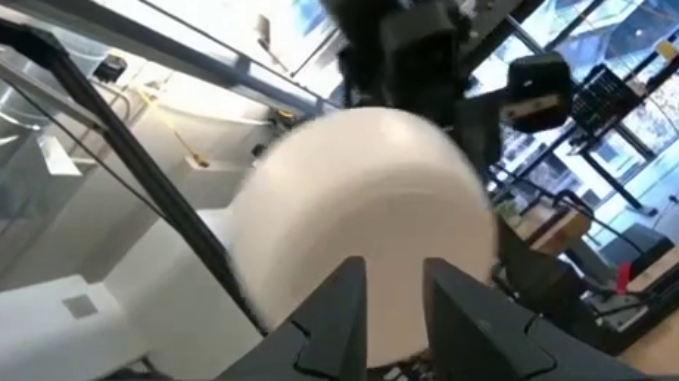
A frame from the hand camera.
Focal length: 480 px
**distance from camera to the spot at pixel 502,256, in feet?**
2.2

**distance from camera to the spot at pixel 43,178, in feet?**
8.9

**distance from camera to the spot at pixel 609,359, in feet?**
0.2

